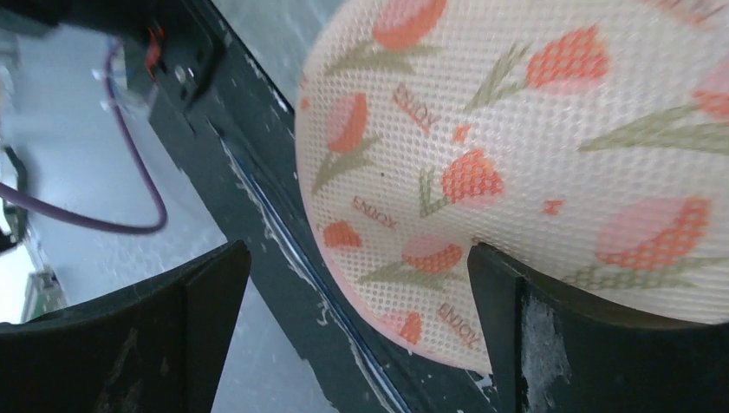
Between the surface at column 393, row 178 and the surface at column 85, row 101, the one that comes first in depth is the surface at column 393, row 178.
Between the surface at column 317, row 387 and the surface at column 510, row 300, the greater distance from the camera belongs to the surface at column 317, row 387.
The camera is separated from the surface at column 92, row 351 by sixty-eight millimetres.
